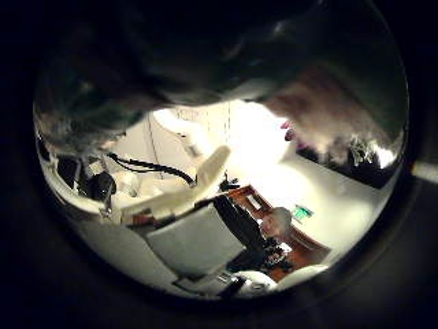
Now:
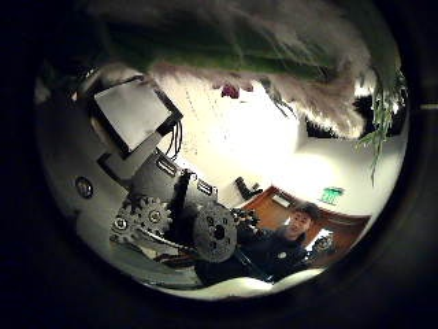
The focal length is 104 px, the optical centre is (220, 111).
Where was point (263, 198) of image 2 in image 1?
[238, 193]
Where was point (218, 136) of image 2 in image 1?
[219, 123]
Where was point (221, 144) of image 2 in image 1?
[219, 132]
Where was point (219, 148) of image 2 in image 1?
[216, 135]
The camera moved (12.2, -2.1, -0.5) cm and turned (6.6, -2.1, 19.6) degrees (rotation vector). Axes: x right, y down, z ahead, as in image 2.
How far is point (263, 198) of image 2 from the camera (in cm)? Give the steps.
Same point in image 1: (238, 193)
Lens distortion: too large to triangulate
Depth ≈ 107.6 cm
